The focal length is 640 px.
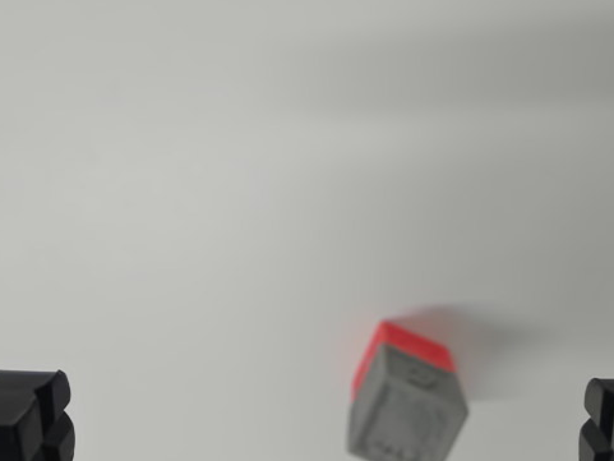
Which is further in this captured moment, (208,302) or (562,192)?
(208,302)

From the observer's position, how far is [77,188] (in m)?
0.48

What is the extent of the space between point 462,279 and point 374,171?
0.330ft

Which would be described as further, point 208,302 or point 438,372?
point 208,302

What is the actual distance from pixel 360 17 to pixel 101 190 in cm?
22.1

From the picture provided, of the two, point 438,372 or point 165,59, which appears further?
point 165,59

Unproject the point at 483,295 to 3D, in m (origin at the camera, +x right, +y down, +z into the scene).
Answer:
(0.127, 0.047, 0.463)

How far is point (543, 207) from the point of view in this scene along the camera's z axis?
0.45 meters

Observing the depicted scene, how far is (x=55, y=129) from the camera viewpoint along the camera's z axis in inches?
18.47

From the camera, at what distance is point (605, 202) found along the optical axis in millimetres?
442

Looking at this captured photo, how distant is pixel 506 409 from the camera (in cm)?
47.7

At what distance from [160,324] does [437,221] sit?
8.59 inches

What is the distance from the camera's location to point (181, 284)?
48.2 centimetres

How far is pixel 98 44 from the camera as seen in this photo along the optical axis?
45.5cm

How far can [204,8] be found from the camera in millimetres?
444

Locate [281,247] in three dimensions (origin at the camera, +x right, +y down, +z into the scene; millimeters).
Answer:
(-18, 12, 470)

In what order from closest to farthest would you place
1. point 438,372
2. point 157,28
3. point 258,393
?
point 438,372 → point 157,28 → point 258,393

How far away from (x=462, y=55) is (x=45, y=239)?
1.067ft

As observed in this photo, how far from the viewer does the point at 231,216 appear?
469mm

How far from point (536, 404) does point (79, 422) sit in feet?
1.13

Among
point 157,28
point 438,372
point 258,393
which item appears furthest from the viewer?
point 258,393

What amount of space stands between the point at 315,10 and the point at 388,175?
0.402 ft

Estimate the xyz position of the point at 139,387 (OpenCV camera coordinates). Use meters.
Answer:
(-0.126, 0.119, 0.500)
